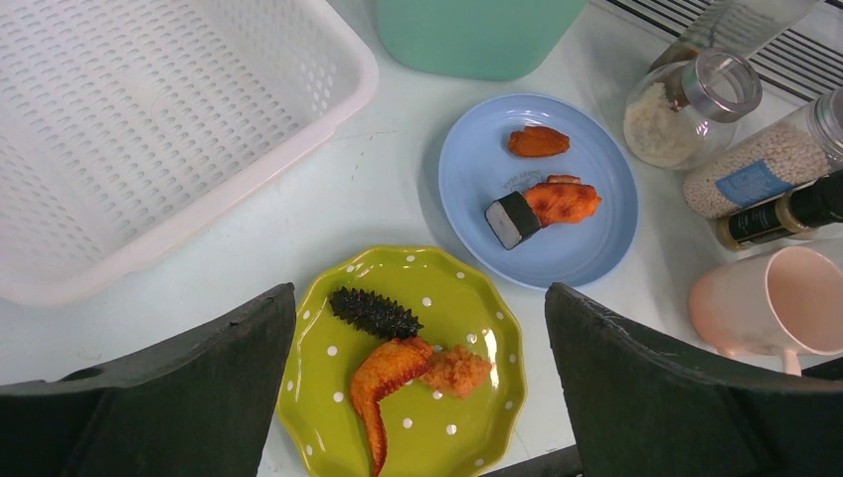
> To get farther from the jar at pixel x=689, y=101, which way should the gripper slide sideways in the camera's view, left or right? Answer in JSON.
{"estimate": "left"}
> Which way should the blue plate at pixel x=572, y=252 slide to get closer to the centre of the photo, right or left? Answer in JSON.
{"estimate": "left"}
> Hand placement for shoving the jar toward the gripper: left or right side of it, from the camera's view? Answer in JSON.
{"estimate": "right"}
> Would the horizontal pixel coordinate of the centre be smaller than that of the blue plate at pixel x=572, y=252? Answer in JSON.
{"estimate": "yes"}
